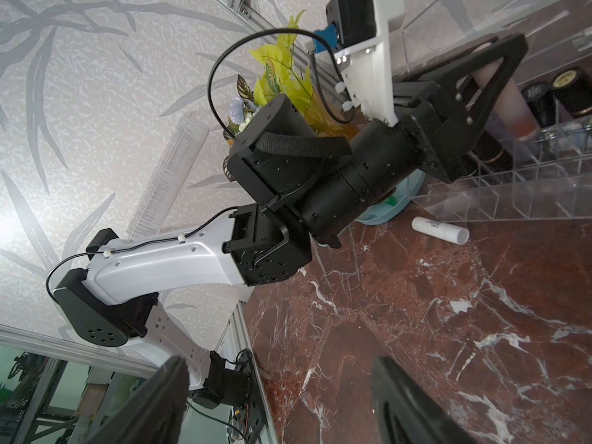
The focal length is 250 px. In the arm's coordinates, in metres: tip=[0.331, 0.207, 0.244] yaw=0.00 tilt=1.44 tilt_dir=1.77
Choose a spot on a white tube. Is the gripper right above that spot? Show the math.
White tube: pixel (440, 230)
Going straight down, the gripper lands: below the picture
Gap right in the picture ~ 0.024 m
Gap up in the picture ~ 0.189 m
Picture right, in the arm's axes = (cos(yaw), sin(yaw)) = (cos(0.00), sin(0.00)) = (1.000, 0.000)
Picture up, in the arm's axes = (-sin(yaw), cos(yaw)) = (0.000, 1.000)
Move = gap right * picture right + gap up * picture up = 0.024 * (1.000, 0.000) + 0.189 * (0.000, 1.000) = (0.024, 0.189) m
Target = tip + move = (0.331, 0.207) + (0.024, 0.189) = (0.355, 0.396) m
Distance to move = sqrt(0.024**2 + 0.189**2) = 0.191 m
Lined up (within 0.02 m)? 0.191 >= 0.02, so no
